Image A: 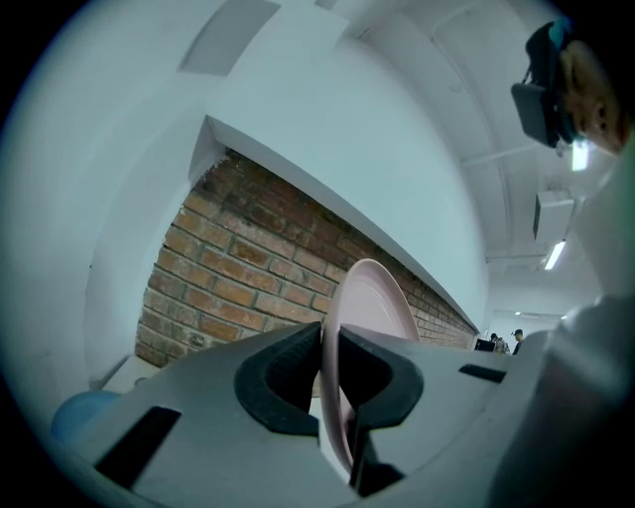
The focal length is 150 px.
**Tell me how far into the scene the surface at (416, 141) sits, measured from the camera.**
Estimated at 536 mm.

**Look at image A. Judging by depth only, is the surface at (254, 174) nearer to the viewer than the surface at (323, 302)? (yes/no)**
Yes

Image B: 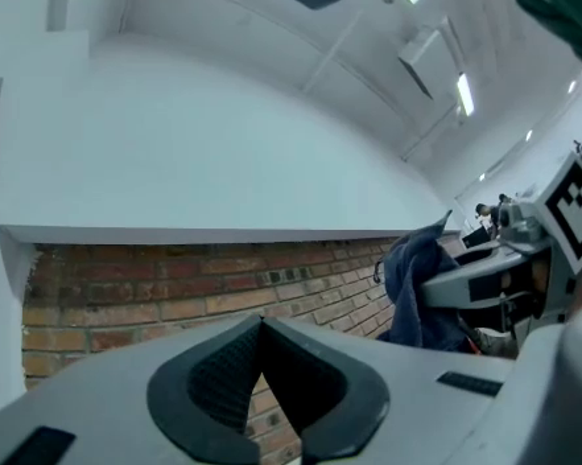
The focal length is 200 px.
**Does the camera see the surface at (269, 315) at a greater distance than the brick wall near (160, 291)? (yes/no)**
Yes

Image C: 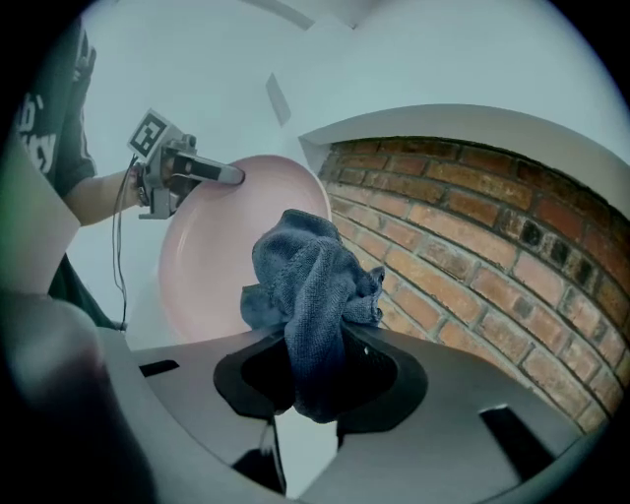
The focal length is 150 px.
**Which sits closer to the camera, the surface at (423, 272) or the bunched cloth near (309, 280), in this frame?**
The bunched cloth near (309, 280).

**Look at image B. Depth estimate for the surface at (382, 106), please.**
Approximately 2532 mm.

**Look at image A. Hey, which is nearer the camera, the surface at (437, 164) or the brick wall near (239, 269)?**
Going with the brick wall near (239, 269).

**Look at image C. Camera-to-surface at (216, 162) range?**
That's 166 mm.

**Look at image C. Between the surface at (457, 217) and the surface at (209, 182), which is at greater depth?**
The surface at (457, 217) is the farther one.

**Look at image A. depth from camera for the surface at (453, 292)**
The surface at (453, 292) sits about 806 mm away.

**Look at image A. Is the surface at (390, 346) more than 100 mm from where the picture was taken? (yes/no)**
No

